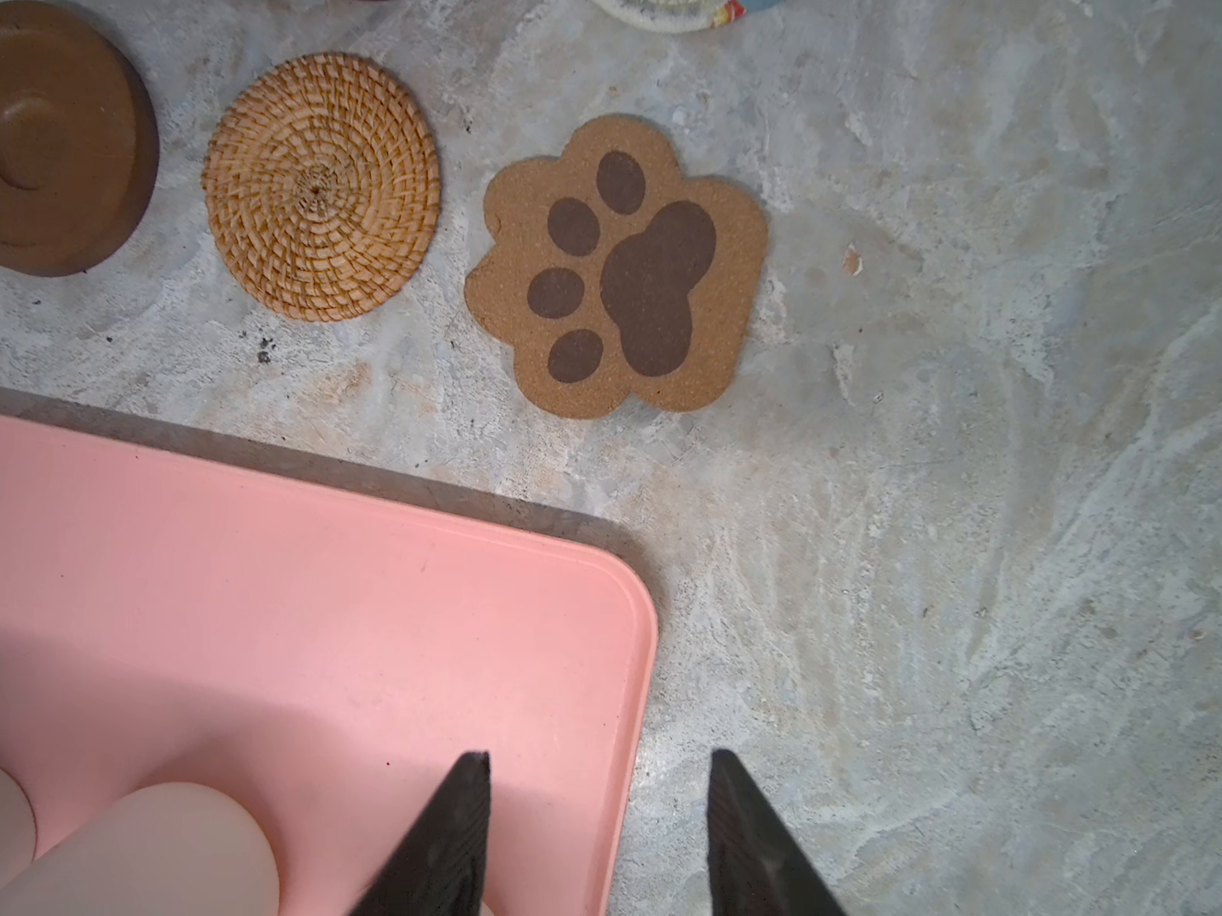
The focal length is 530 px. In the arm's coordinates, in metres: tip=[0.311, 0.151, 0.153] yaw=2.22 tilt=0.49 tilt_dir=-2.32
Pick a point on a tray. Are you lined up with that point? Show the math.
Tray: at (186, 585)
Spot straight below the gripper: (608, 608)
Offset right in the image ≈ -0.197 m
Offset up in the image ≈ 0.009 m
Image right, in the arm's axes = (cos(yaw), sin(yaw)) = (cos(2.22), sin(2.22)) = (-0.605, 0.797)
Image up, in the arm's axes = (-sin(yaw), cos(yaw)) = (-0.797, -0.605)
Move = offset right × image right + offset up × image up = -0.197 × (-0.605, 0.797) + 0.009 × (-0.797, -0.605) = (0.112, -0.162) m
Goal = tip + move = (0.311, 0.151) + (0.112, -0.162) = (0.423, -0.011) m
Distance to move = √(0.112² + (-0.162)²) = 0.197 m
Lined up (within 0.02 m)? 0.197 ≥ 0.02, so no
